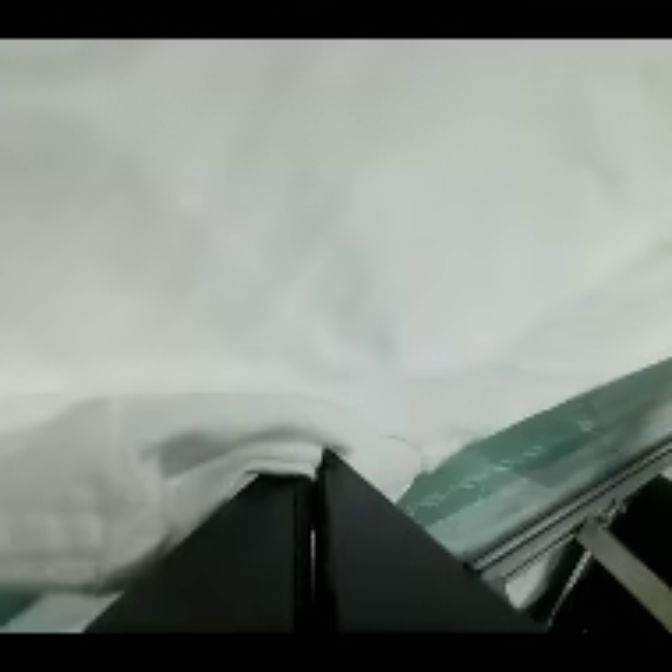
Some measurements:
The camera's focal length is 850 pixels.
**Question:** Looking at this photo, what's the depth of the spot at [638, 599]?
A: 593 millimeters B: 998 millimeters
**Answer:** A

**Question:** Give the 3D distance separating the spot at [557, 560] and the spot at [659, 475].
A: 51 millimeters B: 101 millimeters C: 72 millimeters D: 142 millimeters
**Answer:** D

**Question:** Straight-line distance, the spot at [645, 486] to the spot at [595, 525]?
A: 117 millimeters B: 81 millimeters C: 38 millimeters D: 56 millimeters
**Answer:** B

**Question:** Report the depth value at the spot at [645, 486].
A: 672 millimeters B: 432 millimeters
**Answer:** A

